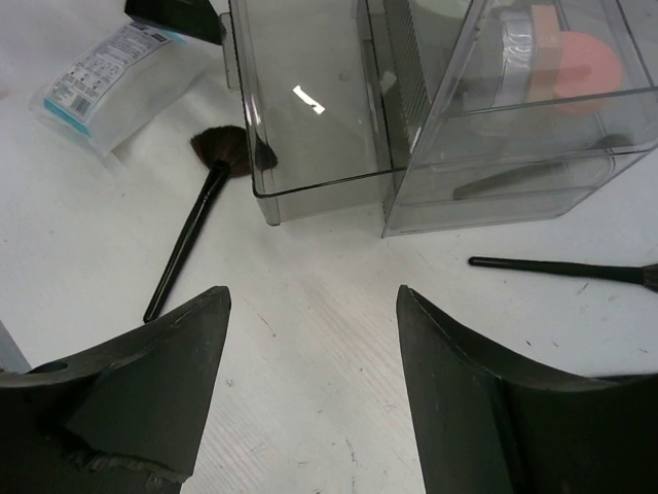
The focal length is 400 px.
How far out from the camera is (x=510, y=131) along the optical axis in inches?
8.68

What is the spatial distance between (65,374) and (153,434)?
0.03m

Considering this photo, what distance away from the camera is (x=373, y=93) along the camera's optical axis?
0.38 m

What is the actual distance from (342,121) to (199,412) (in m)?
0.32

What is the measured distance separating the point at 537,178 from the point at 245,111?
0.680ft

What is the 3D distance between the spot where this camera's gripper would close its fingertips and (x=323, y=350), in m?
0.17

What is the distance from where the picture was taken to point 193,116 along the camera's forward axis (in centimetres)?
38.1

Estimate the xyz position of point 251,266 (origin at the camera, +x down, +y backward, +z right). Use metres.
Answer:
(0.011, -0.335, -0.065)

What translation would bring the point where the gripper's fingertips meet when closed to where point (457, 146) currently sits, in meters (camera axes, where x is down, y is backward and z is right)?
(-0.077, -0.077, 0.078)

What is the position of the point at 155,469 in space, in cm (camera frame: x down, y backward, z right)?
(4.7, -8.7, -3.8)

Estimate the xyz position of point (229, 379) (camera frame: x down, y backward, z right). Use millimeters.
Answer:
(96, -305, -76)

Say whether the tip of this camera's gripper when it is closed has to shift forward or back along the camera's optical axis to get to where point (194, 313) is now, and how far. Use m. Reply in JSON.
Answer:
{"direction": "back", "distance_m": 0.037}

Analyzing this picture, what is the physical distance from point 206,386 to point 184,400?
0.061 feet

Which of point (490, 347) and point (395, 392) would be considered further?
point (395, 392)

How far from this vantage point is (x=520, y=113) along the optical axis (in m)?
0.21

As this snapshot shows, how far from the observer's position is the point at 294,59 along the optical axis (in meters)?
0.41

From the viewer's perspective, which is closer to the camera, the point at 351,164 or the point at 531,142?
the point at 531,142

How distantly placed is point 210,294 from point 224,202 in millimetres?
232

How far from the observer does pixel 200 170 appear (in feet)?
1.19

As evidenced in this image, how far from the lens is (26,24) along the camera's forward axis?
415 mm

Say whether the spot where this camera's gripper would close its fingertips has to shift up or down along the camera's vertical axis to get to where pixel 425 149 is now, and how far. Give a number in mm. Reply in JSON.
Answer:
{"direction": "up", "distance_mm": 74}

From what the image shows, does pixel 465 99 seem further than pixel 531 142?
No

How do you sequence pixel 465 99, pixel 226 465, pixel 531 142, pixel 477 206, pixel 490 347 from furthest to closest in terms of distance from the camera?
1. pixel 477 206
2. pixel 226 465
3. pixel 531 142
4. pixel 465 99
5. pixel 490 347

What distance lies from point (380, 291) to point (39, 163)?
32.8 centimetres

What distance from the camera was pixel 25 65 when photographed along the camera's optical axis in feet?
1.30

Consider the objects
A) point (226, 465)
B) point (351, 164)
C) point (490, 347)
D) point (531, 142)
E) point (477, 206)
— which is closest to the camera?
point (490, 347)

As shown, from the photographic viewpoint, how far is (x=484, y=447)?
0.230 feet
